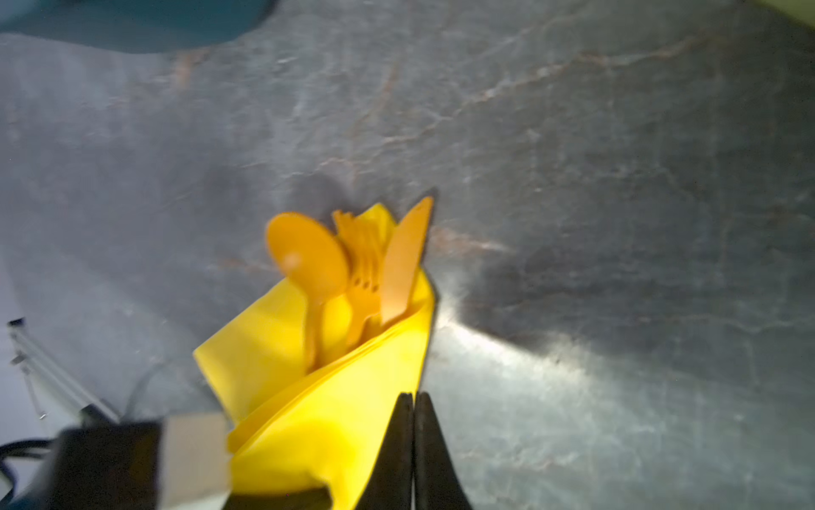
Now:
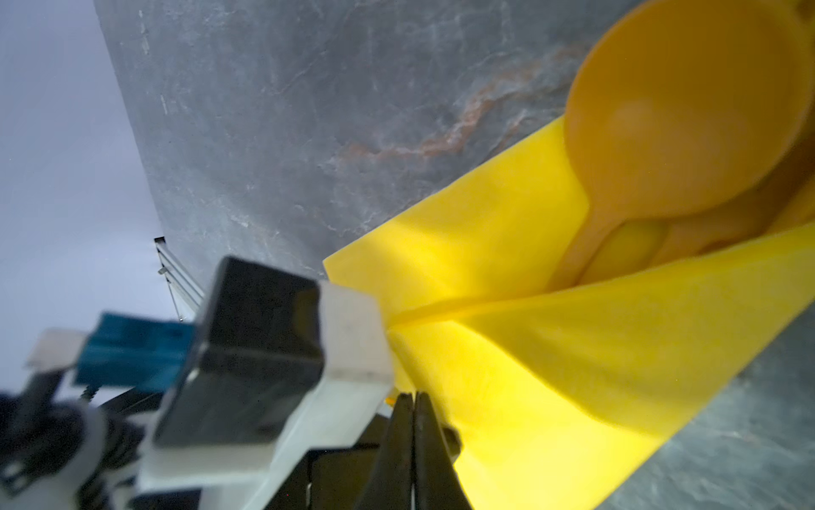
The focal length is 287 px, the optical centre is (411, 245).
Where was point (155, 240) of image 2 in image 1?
[11, 323]
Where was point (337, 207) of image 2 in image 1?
[218, 304]
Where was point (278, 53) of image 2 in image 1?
[160, 178]
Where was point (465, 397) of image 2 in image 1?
[326, 459]
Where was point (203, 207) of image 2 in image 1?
[80, 292]
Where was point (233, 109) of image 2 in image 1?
[116, 210]
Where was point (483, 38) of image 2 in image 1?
[304, 206]
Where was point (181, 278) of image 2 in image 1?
[45, 366]
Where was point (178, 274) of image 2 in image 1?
[41, 361]
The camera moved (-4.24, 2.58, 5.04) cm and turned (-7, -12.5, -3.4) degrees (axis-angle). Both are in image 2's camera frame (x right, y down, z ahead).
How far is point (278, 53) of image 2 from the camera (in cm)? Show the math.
Match in image 1: (160, 178)
Lens distortion: small, but non-square pixels can throw off triangulation
Depth ~ 15.6 cm
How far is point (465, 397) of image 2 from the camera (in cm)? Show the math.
Match in image 1: (326, 459)
Lens distortion: small, but non-square pixels can throw off triangulation
Depth ~ 13.6 cm
